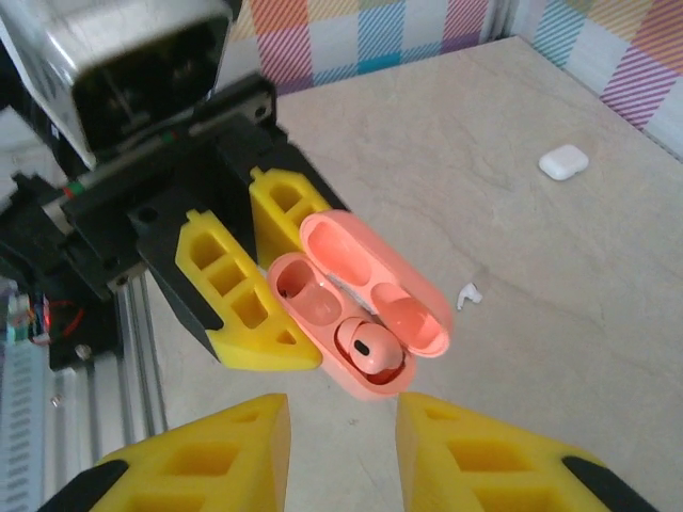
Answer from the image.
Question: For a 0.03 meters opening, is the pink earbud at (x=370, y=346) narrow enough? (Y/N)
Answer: Y

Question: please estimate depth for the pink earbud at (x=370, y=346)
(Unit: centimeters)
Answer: 12.7 centimeters

